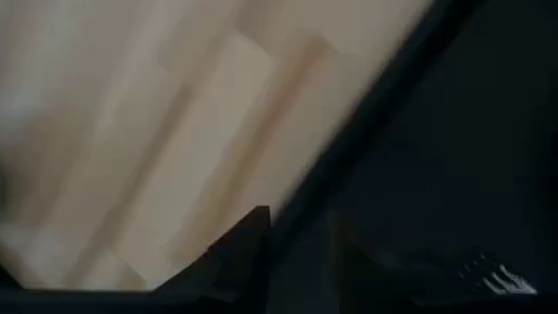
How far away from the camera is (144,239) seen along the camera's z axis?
0.267 m

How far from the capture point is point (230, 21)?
0.766 ft

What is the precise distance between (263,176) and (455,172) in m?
0.118

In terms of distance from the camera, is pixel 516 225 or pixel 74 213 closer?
pixel 516 225

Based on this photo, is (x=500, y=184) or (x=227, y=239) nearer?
(x=227, y=239)

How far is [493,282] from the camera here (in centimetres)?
20.5

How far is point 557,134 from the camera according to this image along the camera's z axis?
0.192m

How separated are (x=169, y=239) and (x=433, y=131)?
0.642ft

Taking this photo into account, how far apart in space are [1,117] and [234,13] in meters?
0.222

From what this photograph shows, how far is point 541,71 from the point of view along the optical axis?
19.2 centimetres

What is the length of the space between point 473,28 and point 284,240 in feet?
0.555

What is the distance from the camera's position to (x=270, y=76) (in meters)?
0.230

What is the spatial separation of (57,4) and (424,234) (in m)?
0.311

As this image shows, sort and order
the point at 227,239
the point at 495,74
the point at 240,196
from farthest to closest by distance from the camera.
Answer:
the point at 240,196
the point at 495,74
the point at 227,239

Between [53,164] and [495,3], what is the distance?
0.326 meters

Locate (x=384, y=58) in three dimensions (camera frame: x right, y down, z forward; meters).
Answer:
(0.062, -0.058, 0.210)

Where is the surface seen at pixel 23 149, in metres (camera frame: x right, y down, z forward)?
(-0.214, -0.006, 0.289)

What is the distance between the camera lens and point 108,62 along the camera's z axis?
26.1 cm

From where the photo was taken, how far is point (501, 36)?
19.5 centimetres

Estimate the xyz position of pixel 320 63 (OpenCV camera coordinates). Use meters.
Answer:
(0.026, -0.058, 0.221)

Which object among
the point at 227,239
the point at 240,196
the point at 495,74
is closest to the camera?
the point at 227,239

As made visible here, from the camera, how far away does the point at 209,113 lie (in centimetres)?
24.4
